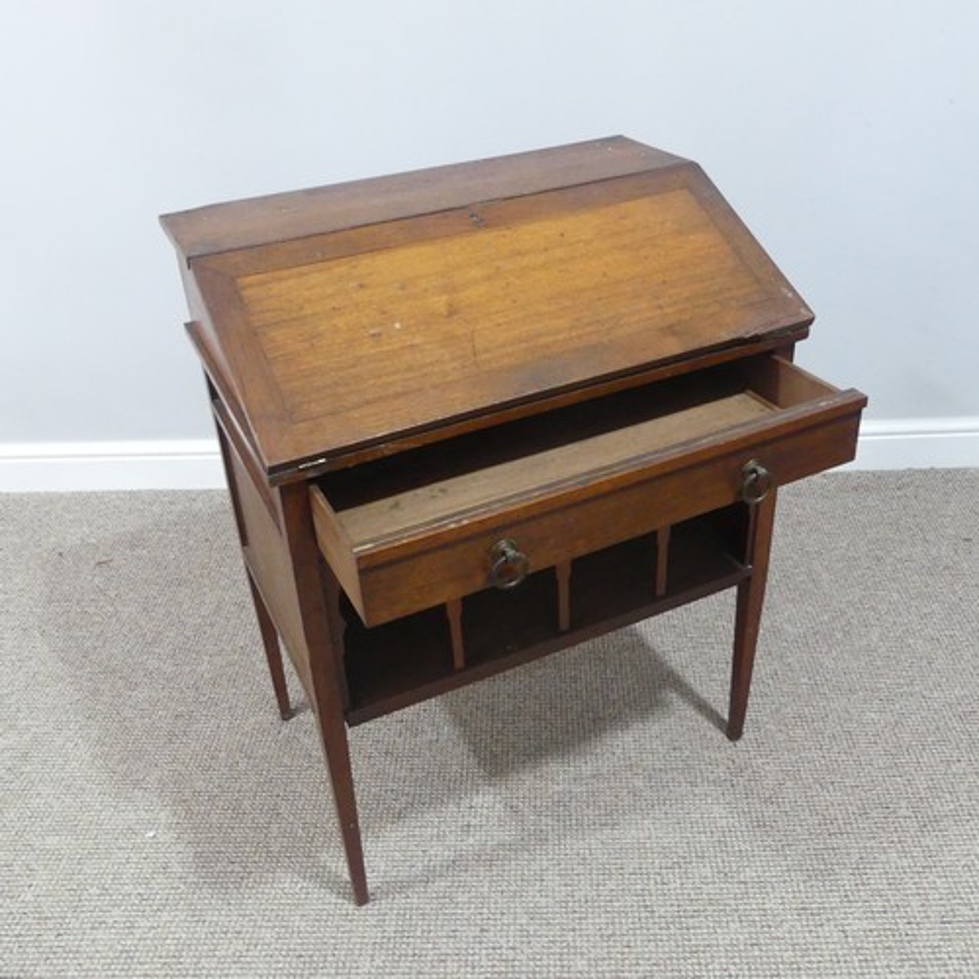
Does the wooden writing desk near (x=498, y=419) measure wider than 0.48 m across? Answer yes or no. Yes
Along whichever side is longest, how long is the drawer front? Around 0.56 m
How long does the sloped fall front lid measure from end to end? Around 0.64 m
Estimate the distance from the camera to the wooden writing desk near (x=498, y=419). Around 1.67 m
